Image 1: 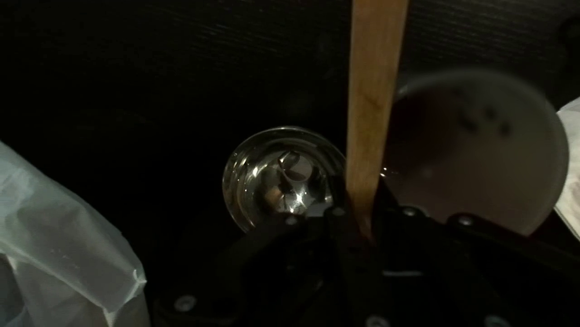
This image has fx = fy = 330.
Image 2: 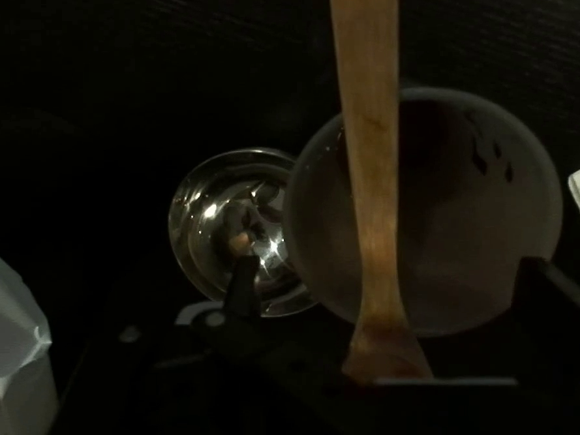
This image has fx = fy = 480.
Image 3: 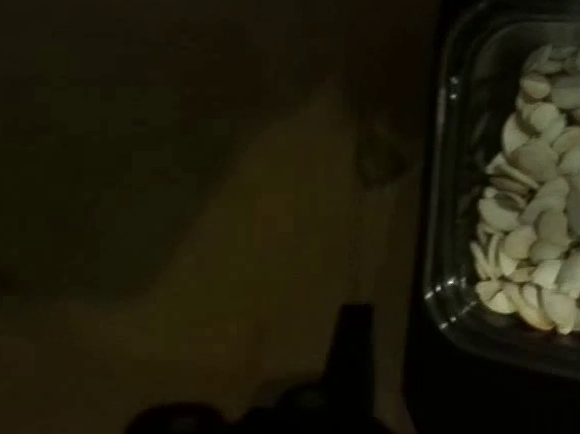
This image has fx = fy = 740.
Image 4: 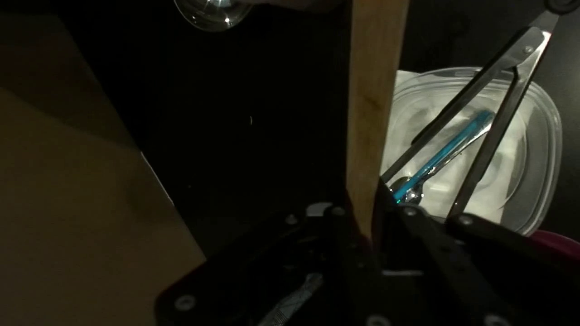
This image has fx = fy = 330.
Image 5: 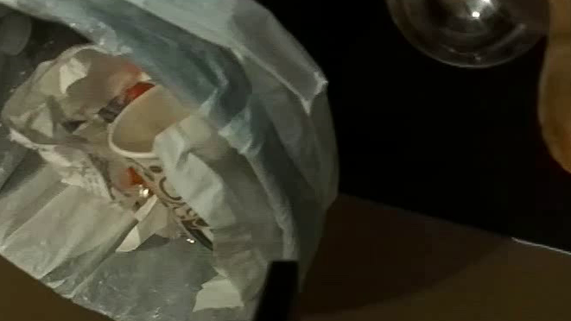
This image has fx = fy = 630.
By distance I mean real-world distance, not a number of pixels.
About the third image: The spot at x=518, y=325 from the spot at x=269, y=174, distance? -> As the crow flies, the spot at x=518, y=325 to the spot at x=269, y=174 is 6.0 inches.
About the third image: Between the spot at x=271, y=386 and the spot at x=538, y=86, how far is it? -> The actual distance between the spot at x=538, y=86 and the spot at x=271, y=386 is close to 9.1 inches.
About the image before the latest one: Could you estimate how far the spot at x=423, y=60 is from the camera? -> The camera is separated from the spot at x=423, y=60 by 14.7 inches.
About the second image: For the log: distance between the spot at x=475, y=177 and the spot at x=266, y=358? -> The distance from the spot at x=475, y=177 to the spot at x=266, y=358 is 6.9 inches.
